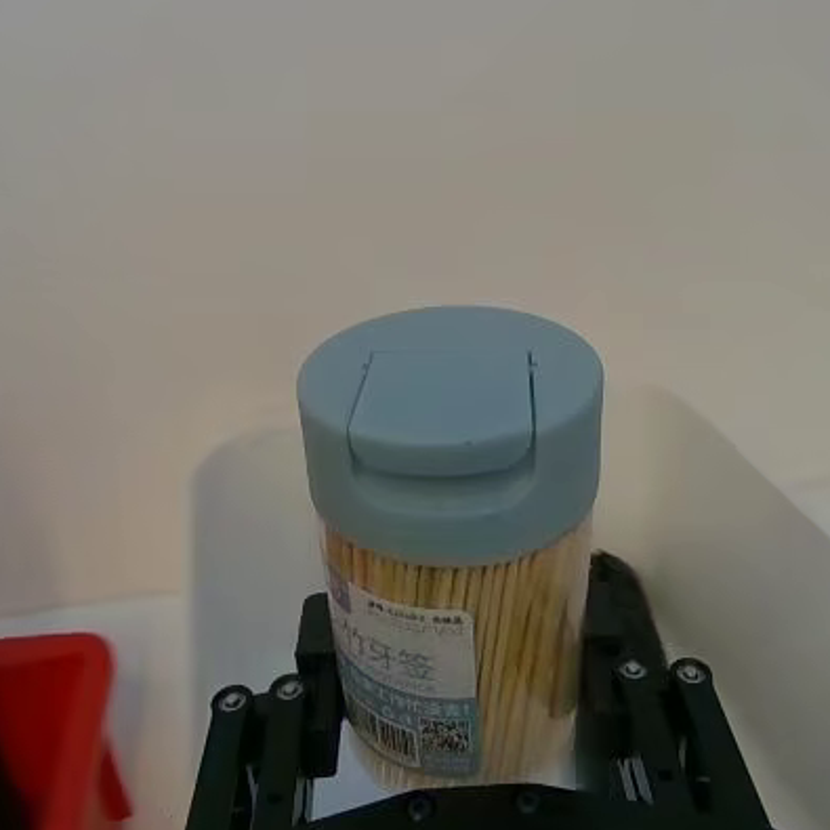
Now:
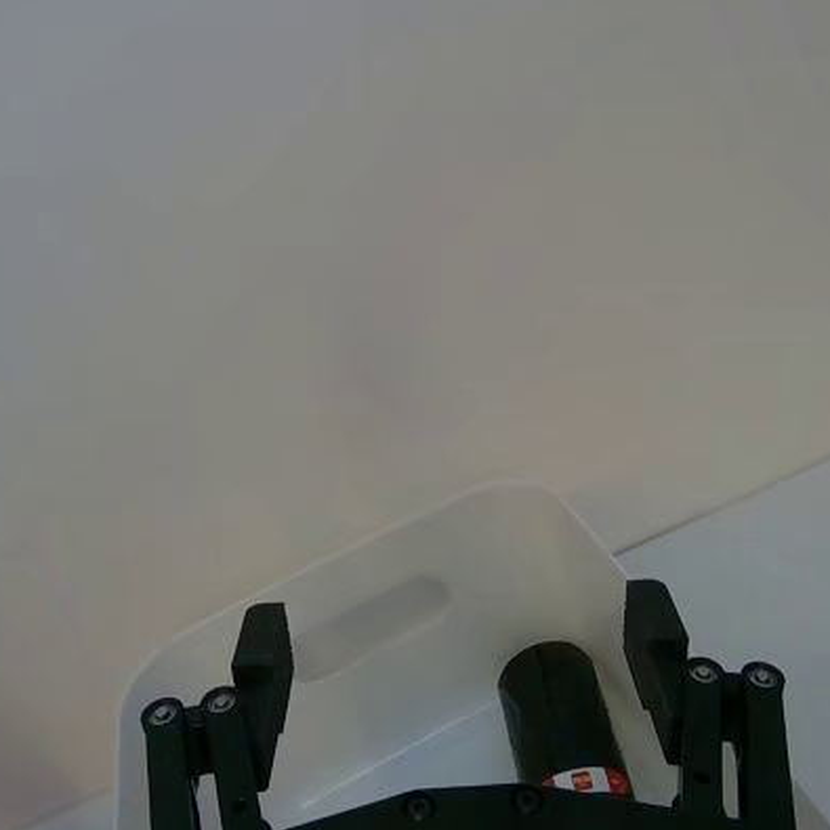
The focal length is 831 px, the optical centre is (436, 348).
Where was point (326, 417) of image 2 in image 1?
[455, 258]
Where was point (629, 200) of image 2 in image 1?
[805, 133]
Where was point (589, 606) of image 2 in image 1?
[663, 516]
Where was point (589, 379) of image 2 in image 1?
[704, 307]
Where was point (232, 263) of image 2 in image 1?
[432, 59]
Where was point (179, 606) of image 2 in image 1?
[239, 415]
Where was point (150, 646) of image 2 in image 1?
[193, 450]
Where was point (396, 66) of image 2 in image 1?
out of view
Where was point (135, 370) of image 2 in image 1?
[298, 140]
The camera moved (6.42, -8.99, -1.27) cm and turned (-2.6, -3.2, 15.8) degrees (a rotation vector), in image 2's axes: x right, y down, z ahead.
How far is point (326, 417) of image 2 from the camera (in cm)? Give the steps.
In image 1: (455, 258)
Lens distortion: small
Without the rotation = (455, 258) rotated by (2.6, 3.2, -15.8) degrees = (471, 212)
Shift in y = 212 − 417 = -205 px
Pixels from centre = 212 − 348 = -136 px
Depth = (focal length × move down − pixels from centre × move ahead) ÷ shift = (831 × (-8.99) − (-136) × (-1.27)) ÷ (-205) = (-7470.69 − 172.72) ÷ (-205) = -7643.41 ÷ (-205) = 37.3 cm
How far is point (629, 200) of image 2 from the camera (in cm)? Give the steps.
In image 1: (805, 133)
Lens distortion: small
Without the rotation = (805, 133) rotated by (2.6, 3.2, -15.8) degrees = (786, -16)
Shift in y = -16 − 200 = -216 px
Pixels from centre = -16 − 348 = -364 px
Depth = (focal length × move down − pixels from centre × move ahead) ÷ shift = (831 × (-8.99) − (-364) × (-1.27)) ÷ (-216) = (-7470.69 − 462.28) ÷ (-216) = -7932.97 ÷ (-216) = 36.7 cm
